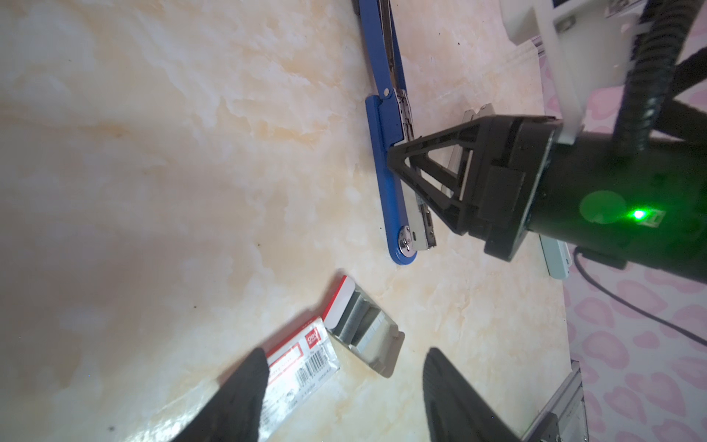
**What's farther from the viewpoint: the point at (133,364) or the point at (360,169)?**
The point at (360,169).

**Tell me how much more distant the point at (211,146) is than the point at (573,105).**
30 millimeters.

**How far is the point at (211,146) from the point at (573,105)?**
196 millimeters.

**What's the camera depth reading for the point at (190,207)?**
142 millimeters.

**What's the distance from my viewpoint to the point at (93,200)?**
118 millimeters.

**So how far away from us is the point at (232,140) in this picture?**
159 millimeters.

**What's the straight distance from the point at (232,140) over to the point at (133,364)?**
124 millimeters.

